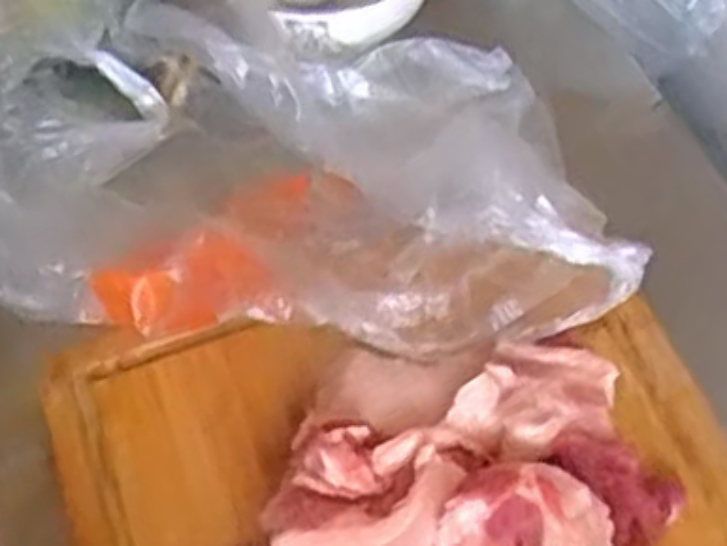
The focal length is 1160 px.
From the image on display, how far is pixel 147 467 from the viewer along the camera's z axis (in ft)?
1.809

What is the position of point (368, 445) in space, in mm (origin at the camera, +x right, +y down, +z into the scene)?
(2, 77, 525)

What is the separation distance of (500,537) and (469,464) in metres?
0.046

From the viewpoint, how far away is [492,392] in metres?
0.522

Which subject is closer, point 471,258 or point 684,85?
point 471,258

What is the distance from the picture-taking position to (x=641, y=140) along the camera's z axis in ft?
2.276

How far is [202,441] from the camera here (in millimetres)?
553

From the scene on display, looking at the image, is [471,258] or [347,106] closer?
[471,258]

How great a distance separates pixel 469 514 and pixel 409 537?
0.088ft

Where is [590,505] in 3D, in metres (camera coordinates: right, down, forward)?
(0.093, 0.095, 0.479)

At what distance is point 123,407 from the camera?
22.57 inches

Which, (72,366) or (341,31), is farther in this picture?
(341,31)

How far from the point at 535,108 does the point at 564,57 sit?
3.14 inches

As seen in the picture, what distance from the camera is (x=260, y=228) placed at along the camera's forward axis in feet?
1.901

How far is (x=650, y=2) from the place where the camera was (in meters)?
0.679

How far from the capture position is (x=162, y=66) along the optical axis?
678mm

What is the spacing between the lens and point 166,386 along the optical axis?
1.884ft

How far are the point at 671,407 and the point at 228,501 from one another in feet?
0.697

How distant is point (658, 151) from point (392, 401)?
0.843 feet

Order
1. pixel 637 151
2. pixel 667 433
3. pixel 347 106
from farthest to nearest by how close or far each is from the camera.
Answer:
1. pixel 637 151
2. pixel 347 106
3. pixel 667 433

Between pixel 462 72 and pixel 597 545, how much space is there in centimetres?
29.6

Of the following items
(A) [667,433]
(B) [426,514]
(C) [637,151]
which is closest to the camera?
(B) [426,514]

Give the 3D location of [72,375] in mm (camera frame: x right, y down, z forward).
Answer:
(-141, 50, 568)
